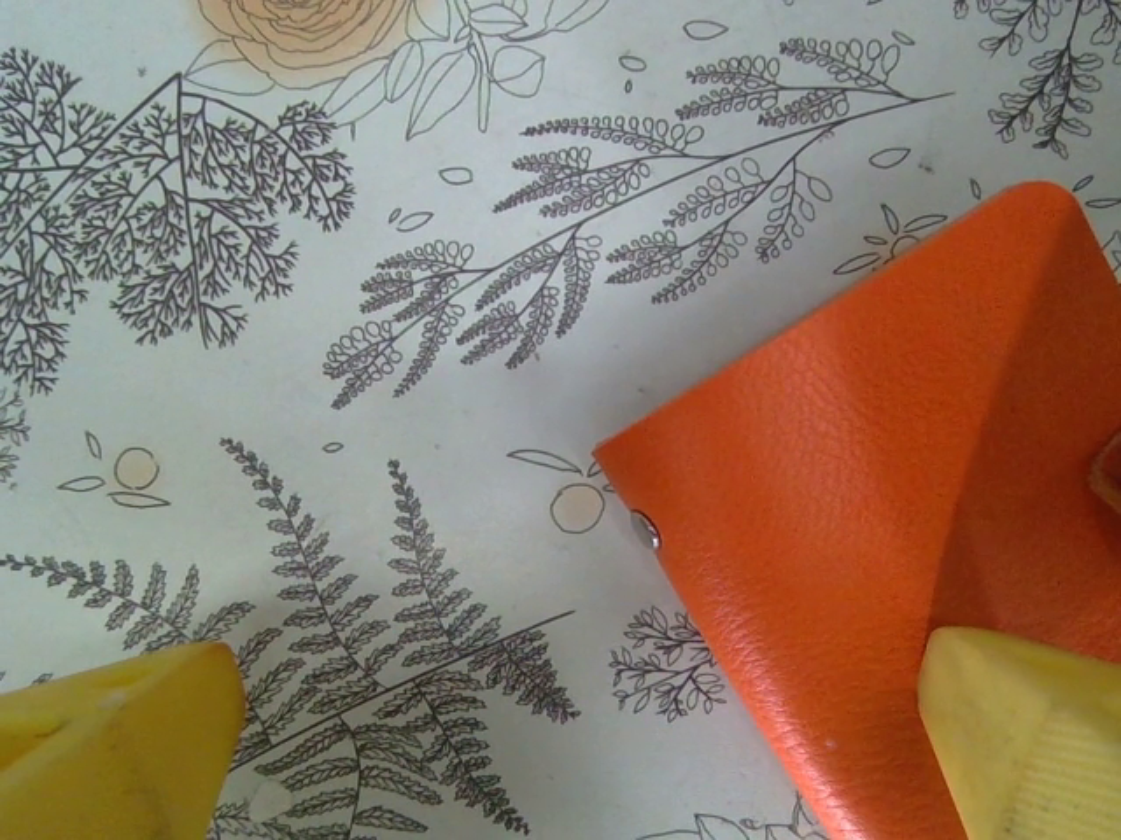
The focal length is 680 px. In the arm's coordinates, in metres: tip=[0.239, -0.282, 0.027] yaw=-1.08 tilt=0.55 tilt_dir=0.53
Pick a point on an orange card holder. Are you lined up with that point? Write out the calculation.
Orange card holder: at (869, 485)
Spot straight below the gripper: (581, 648)
Error right in the picture ≈ 0.040 m
Error up in the picture ≈ 0.025 m
Picture right, in the arm's axes = (cos(yaw), sin(yaw)) = (cos(-1.08), sin(-1.08)) = (0.471, -0.882)
Picture up, in the arm's axes = (-sin(yaw), cos(yaw)) = (0.882, 0.471)
Move = error right · picture right + error up · picture up = 0.040 · (0.471, -0.882) + 0.025 · (0.882, 0.471) = (0.041, -0.024) m
New position = tip + move = (0.239, -0.282) + (0.041, -0.024) = (0.280, -0.306) m
Length of the move = √(0.041² + (-0.024)²) = 0.048 m
Lined up (within 0.02 m)? 0.048 ≥ 0.02, so no
